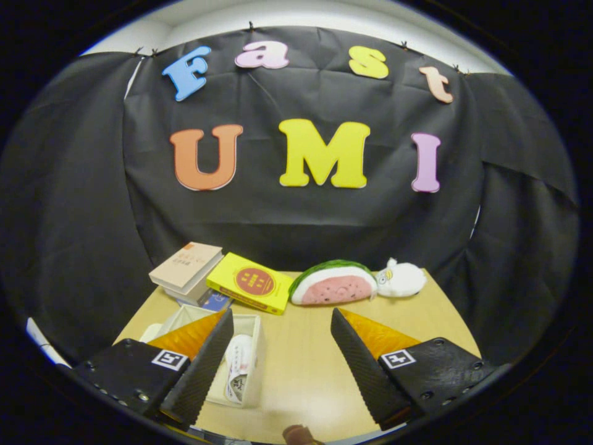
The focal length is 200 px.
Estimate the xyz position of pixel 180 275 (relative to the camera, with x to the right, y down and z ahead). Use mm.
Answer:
(-379, 198, 553)

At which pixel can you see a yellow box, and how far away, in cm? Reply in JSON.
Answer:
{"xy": [251, 283], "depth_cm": 60.5}

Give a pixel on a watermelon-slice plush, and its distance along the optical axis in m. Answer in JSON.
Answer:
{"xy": [333, 284], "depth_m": 0.573}

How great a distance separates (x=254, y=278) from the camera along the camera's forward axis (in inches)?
24.72

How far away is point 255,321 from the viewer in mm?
353

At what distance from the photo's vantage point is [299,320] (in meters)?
0.545

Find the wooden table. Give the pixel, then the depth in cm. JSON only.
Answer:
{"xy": [306, 364], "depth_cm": 37.6}

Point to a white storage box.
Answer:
[251,352]

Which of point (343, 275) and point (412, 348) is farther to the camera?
point (343, 275)

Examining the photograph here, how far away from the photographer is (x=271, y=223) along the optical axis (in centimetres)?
82.8

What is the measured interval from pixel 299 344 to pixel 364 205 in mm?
641

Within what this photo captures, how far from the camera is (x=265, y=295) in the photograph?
575 mm

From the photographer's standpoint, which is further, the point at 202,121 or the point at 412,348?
the point at 202,121

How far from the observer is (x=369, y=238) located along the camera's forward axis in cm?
84.4

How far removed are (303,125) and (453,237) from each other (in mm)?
991

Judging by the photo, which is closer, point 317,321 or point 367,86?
point 317,321

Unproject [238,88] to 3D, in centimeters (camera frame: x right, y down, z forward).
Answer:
(-23.5, -65.9, 62.8)

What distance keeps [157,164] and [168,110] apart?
316 mm

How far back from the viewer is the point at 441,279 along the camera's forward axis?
925 millimetres

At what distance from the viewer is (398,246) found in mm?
862

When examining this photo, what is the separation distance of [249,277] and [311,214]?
0.381m

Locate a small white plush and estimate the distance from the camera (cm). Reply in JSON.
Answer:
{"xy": [402, 278], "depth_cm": 59.4}
